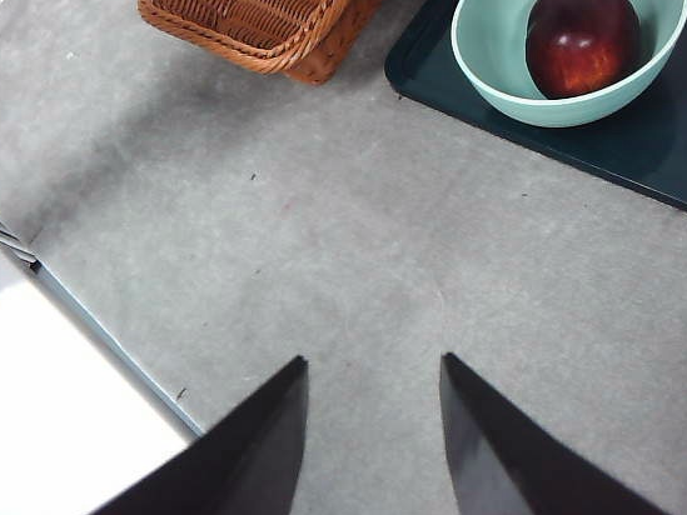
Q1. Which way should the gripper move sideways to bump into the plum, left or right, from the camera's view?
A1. right

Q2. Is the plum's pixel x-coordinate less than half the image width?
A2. no

